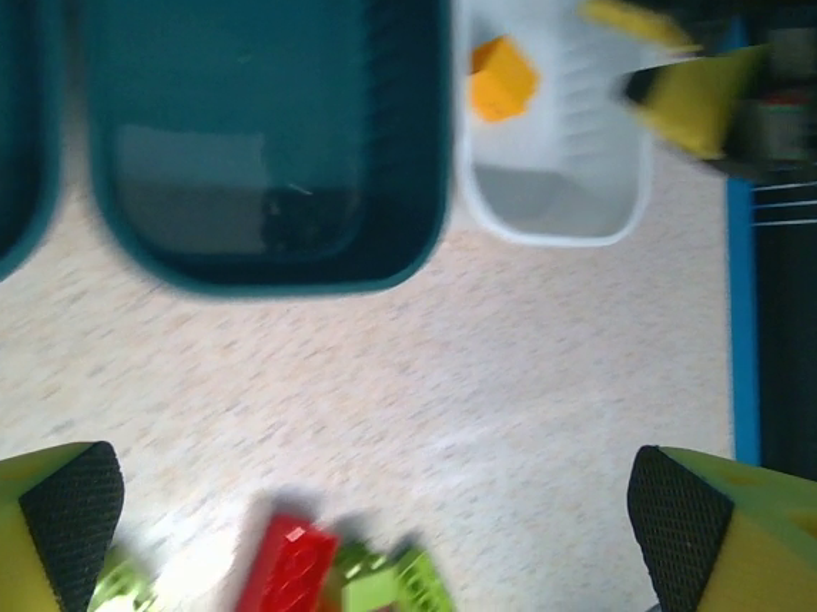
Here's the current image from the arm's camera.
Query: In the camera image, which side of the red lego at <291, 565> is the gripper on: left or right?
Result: right
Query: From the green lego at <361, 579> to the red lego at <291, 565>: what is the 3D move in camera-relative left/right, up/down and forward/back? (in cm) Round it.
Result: left 4, up 1 and back 1
